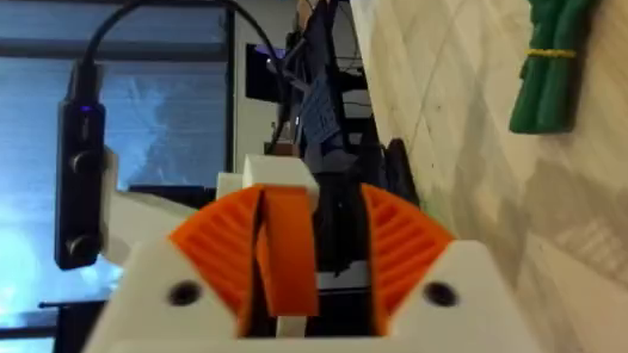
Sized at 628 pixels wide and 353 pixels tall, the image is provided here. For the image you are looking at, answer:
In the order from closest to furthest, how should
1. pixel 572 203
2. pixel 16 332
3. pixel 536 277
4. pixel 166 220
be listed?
pixel 572 203
pixel 536 277
pixel 166 220
pixel 16 332

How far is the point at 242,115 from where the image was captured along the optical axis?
2060 millimetres

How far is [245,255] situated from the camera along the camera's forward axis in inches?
4.97

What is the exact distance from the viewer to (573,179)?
0.236 meters

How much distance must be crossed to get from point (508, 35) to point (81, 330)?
1.737 meters

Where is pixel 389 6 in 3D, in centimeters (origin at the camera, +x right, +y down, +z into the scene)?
(8.6, -19.5, 50.0)

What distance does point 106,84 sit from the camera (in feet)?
6.959

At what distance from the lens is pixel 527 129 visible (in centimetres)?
24.0

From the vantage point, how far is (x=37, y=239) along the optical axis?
72.90 inches

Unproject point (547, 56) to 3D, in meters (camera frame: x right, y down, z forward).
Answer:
(0.119, -0.061, 0.225)

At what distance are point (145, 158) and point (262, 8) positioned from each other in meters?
0.985

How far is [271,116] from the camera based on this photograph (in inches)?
81.21

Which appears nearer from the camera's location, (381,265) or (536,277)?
(381,265)

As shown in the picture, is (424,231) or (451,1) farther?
(451,1)

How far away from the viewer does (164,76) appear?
7.118 feet

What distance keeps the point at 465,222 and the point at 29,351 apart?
77.34 inches

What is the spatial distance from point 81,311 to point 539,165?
5.696ft

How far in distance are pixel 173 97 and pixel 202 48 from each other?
12.44 inches

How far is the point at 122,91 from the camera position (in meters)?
2.119

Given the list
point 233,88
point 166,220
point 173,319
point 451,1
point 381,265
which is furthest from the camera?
point 233,88

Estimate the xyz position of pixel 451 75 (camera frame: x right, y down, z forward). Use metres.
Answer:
(0.114, -0.084, 0.365)

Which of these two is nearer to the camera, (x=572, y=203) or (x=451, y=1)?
(x=572, y=203)

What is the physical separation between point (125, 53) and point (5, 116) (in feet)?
2.075
